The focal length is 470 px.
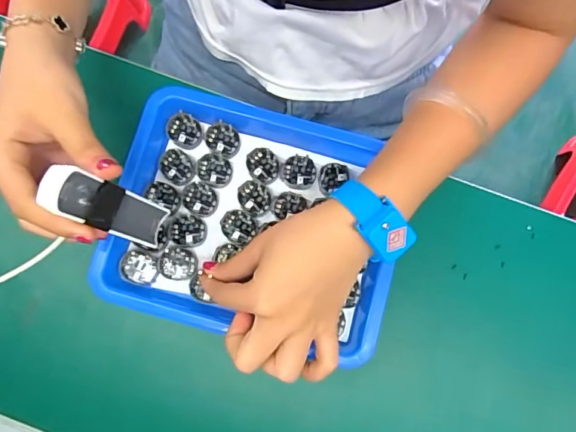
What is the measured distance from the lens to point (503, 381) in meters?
0.366

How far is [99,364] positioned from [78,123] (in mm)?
193

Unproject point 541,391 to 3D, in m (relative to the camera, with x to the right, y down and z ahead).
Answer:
(0.197, 0.137, 0.365)

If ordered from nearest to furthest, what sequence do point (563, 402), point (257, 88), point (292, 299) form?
1. point (292, 299)
2. point (563, 402)
3. point (257, 88)

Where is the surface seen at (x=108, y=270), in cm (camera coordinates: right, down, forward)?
(-13.5, 4.1, 35.2)

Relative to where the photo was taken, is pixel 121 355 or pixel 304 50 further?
pixel 304 50

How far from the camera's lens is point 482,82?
12.35 inches

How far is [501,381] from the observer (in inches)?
14.43

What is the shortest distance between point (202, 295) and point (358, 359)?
126 mm

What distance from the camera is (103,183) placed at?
264mm

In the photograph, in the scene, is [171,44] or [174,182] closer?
[174,182]

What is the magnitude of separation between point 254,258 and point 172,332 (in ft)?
0.337

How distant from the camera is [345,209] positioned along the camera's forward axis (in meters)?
0.296

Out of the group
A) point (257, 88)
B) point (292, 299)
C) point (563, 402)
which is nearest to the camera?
point (292, 299)

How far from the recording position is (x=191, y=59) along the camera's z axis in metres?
0.500

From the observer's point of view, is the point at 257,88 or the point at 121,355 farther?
the point at 257,88

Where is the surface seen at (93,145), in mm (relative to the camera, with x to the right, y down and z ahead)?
(-112, -40, 269)

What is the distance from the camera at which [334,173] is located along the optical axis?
378mm

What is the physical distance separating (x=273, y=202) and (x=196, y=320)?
110 millimetres

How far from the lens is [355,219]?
0.294 meters

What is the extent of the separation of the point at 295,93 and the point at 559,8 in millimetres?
218

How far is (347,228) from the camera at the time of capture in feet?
0.966

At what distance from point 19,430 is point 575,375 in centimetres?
42.6
